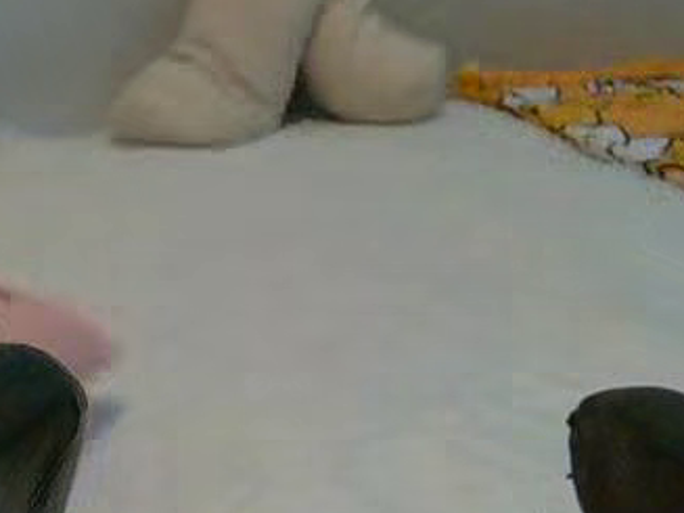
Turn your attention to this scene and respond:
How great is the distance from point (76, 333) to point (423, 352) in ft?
0.848

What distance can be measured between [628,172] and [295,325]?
51.0 cm

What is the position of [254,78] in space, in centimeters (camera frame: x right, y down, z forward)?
(-12.3, -24.2, 120.0)

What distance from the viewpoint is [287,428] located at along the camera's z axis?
516mm

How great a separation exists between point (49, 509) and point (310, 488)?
0.382m

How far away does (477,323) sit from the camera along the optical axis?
65.3 cm

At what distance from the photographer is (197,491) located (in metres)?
0.456

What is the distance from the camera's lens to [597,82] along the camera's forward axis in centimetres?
142.2

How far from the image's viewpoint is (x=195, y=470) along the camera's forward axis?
473 millimetres

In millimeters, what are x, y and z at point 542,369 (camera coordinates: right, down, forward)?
(133, 77, 584)

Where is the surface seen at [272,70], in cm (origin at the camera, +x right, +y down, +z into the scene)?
(-9.8, -25.6, 121.3)

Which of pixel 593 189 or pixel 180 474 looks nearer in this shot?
pixel 180 474

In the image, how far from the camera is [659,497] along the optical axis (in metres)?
0.087

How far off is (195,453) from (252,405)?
6.3cm

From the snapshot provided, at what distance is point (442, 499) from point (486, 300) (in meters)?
0.268

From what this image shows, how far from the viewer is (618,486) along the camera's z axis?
0.317 ft

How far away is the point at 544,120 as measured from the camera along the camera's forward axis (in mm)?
1214

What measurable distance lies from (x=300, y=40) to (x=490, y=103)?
31.3 cm

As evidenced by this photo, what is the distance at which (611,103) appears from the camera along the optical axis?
1.287m
